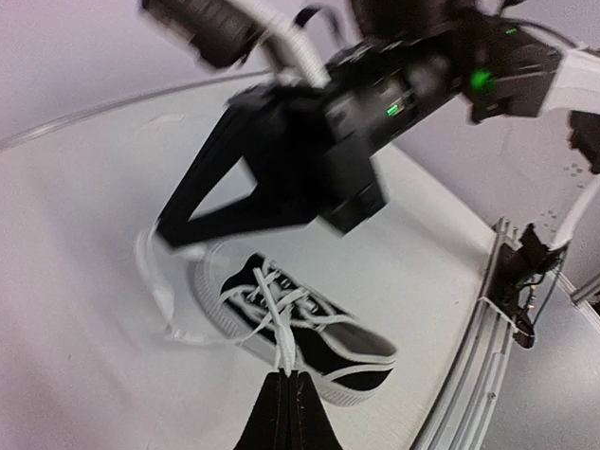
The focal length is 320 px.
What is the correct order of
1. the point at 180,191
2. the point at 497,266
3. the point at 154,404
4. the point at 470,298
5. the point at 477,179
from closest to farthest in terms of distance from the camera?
the point at 180,191, the point at 154,404, the point at 470,298, the point at 497,266, the point at 477,179

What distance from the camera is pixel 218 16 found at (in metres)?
0.106

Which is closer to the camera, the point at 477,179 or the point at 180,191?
the point at 180,191

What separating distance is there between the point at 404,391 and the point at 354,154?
0.339 meters

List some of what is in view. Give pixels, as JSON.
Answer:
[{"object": "white lace", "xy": [273, 314]}]

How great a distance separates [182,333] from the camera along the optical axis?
0.316m

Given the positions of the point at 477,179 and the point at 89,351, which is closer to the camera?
the point at 89,351

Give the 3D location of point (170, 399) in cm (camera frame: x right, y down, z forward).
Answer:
(-12.5, 17.1, 26.7)

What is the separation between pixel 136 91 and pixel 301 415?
68.6cm

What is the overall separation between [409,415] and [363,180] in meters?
0.332

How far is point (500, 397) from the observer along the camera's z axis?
37.4cm

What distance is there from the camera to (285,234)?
0.456 metres

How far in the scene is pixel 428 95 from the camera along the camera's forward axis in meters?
0.168

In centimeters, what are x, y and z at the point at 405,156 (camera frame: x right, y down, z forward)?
(25.5, -16.4, 74.4)

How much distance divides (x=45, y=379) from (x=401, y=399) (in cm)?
39.8

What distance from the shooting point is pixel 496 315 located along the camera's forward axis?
481 mm

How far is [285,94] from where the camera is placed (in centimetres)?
15.3

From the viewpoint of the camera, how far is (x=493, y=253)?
23.98 inches
